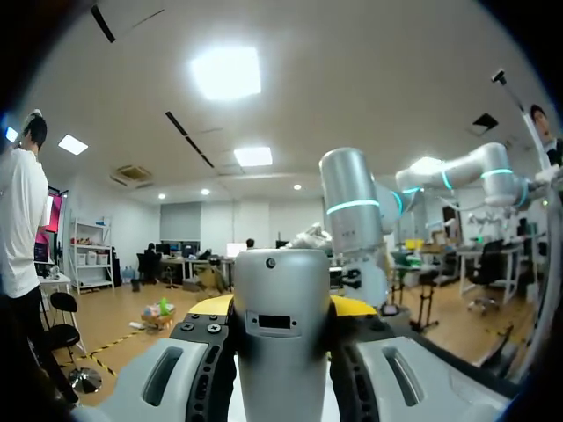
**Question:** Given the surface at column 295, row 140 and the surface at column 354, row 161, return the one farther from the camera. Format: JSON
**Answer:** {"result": "surface at column 295, row 140"}

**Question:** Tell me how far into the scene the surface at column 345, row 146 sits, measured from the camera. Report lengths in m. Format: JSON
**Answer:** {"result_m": 2.82}

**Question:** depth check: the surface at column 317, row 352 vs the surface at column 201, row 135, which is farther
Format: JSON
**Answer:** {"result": "surface at column 201, row 135"}

